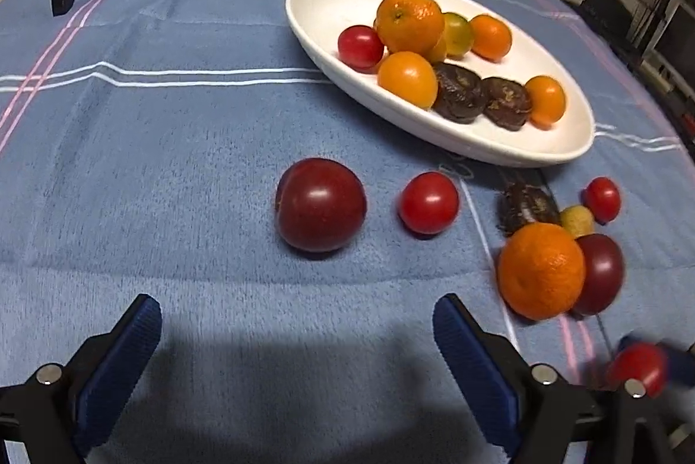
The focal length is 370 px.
Question: Passing an item from the spot of the dark fruit at x=319, y=197 to the spot of the red tomato at x=428, y=205, which image direction does it move: right or left?
Answer: Right

Question: Suppose the dark fruit at x=319, y=197 gets carried past the red tomato at x=428, y=205 to its far side. Would it go right or left across the image?
Answer: Right

